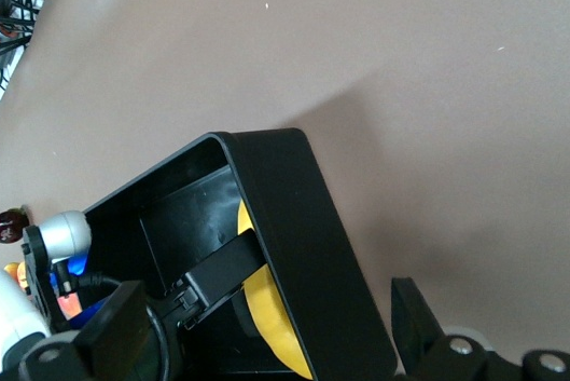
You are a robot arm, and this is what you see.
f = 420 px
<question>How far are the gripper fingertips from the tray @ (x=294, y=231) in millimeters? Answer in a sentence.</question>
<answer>The gap between the jaw tips and the tray @ (x=294, y=231) is about 143 mm.</answer>
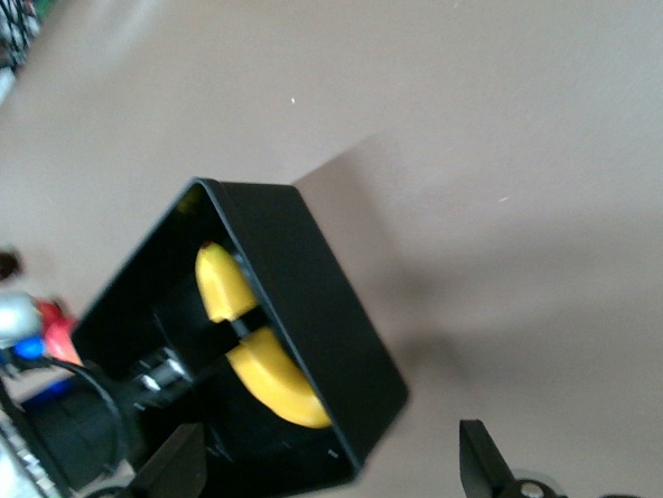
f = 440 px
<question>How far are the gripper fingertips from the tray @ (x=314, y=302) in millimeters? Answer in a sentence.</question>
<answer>The gap between the jaw tips and the tray @ (x=314, y=302) is about 155 mm.</answer>
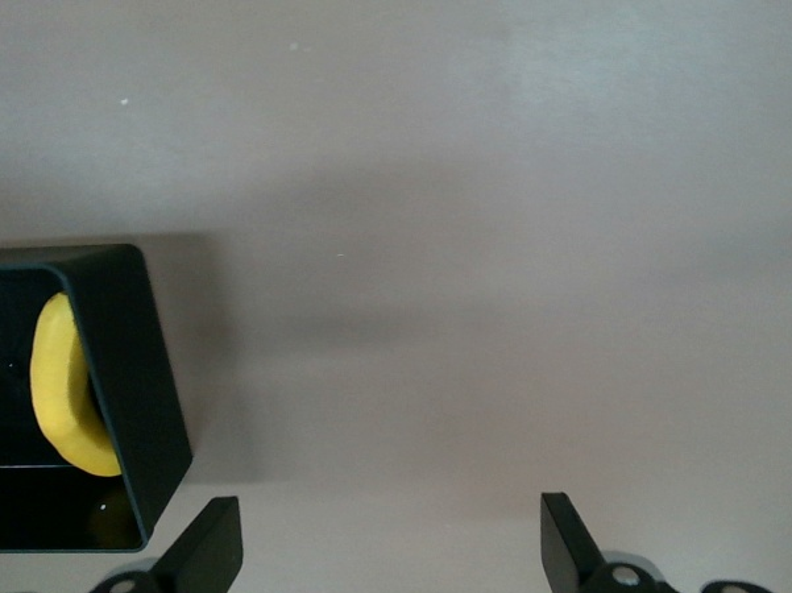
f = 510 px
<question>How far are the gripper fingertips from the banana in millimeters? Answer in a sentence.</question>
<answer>The gap between the jaw tips and the banana is about 409 mm.</answer>
